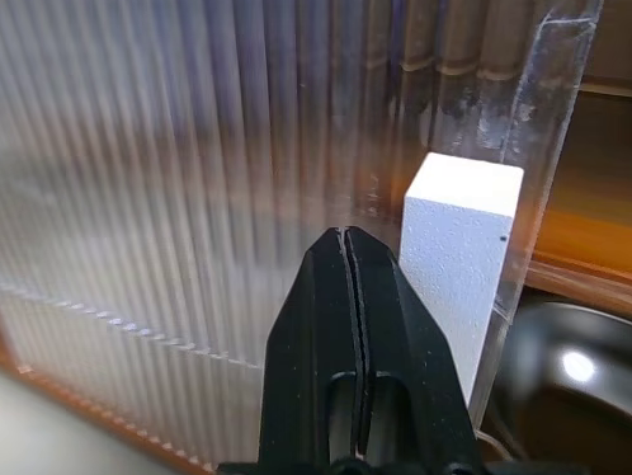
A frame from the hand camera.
Depth to the point at (391, 325), please. Reply in plain English. -> 79 mm or so.
Measured from the camera, is the point at (57, 98) farther than the white handle @ (457, 255)? Return a boolean. -> true
What's the 3D distance the white handle @ (457, 255) to the point at (210, 12)? Reply in plain English. -> That's roughly 134 mm.
Out of the point at (210, 12) and the point at (118, 207), which one is the farther away? Reply in plain English. -> The point at (118, 207) is more distant.
How far into the scene is the point at (97, 93), counting from the camera? Reply in plain English. -> 224 mm, roughly.
